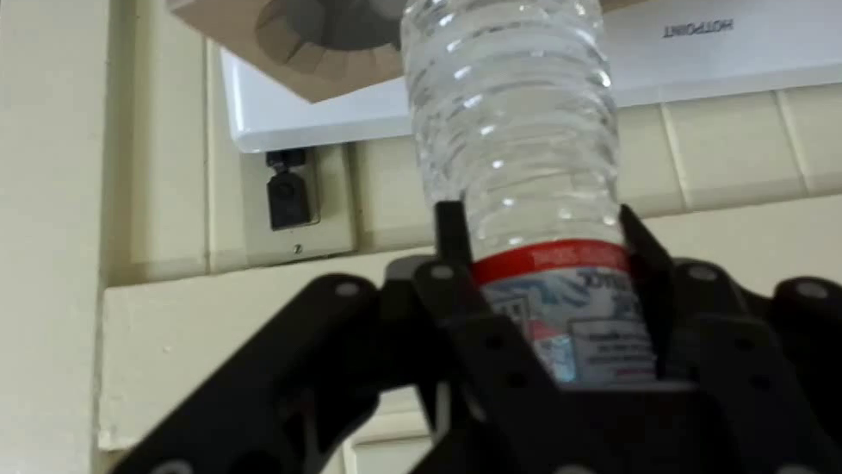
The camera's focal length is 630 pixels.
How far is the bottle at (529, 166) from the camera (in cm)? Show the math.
Actual size ~ 5.0 cm
Endpoints: (423, 183), (618, 153)
Size in the image = sqrt((618 - 423)**2 + (183 - 153)**2) = 197 px
Depth = focal length * actual size / size in the image = 630 * 5.0 / 197 = 16.0 cm
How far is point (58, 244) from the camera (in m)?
0.426
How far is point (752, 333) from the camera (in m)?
0.099
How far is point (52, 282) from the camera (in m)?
0.419
